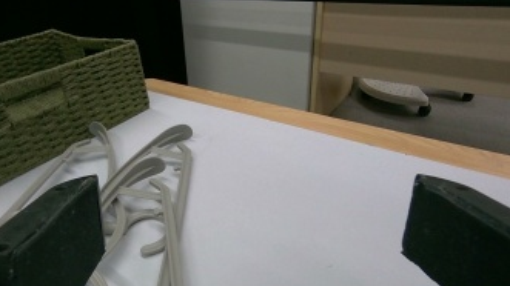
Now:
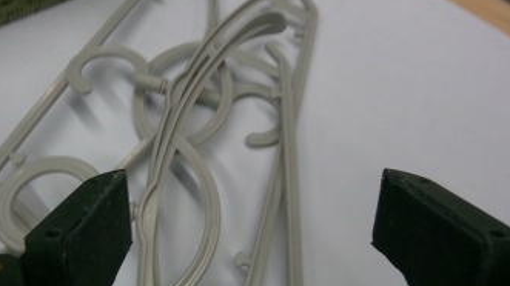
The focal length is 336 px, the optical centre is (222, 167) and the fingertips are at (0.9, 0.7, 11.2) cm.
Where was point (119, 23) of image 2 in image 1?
[34, 192]
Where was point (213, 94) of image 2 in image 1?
[111, 224]
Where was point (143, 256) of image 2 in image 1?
out of view
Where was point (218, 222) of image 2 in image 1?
out of view
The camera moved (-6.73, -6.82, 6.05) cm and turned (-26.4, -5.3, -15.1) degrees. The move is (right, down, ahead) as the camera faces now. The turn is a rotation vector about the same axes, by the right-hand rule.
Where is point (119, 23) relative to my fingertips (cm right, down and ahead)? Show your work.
Match in image 1: (34, 192)
Lens distortion: small
With the camera's turn undone = (34, 192) rotated by (26.4, 5.3, 15.1) degrees = (76, -17)
Shift in x = 76 - 119 = -43 px
Pixels from centre = 76 - 222 = -146 px
Depth = (focal length * move right - pixels from centre * move ahead) / shift = (336 * (-6.73) - (-146) * 6.05) / (-43) = (-2261.28 - (-883.3)) / (-43) = -1377.98 / (-43) = 32.0 cm
Right of the camera = (x - centre x) * depth / focal length = (119 - 222) * 32.0 / 336 = -9.8 cm
Down from the camera = (y - centre y) * depth / focal length = (23 - 167) * 32.0 / 336 = -13.7 cm
From the fingertips = (right, down, depth) - fingertips = (-9.8, -13.7, 32.0) - (0.9, 0.7, 11.2) = (-10.7, -14.4, 20.8) cm
Between the fingers? no
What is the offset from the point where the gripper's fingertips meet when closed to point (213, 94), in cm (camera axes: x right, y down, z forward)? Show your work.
Match in image 1: (111, 224)
Lens distortion: small
With the camera's turn undone = (111, 224) rotated by (26.4, 5.3, 15.1) degrees = (150, 40)
Shift in x = 150 - 213 = -63 px
Pixels from centre = 150 - 222 = -72 px
Depth = (focal length * move right - pixels from centre * move ahead) / shift = (336 * (-6.73) - (-72) * 6.05) / (-63) = (-2261.28 - (-435.6)) / (-63) = -1825.68 / (-63) = 29.0 cm
Right of the camera = (x - centre x) * depth / focal length = (213 - 222) * 29.0 / 336 = -0.8 cm
Down from the camera = (y - centre y) * depth / focal length = (94 - 167) * 29.0 / 336 = -6.3 cm
From the fingertips = (right, down, depth) - fingertips = (-0.8, -6.3, 29.0) - (0.9, 0.7, 11.2) = (-1.7, -7.0, 17.8) cm
Between the fingers? no
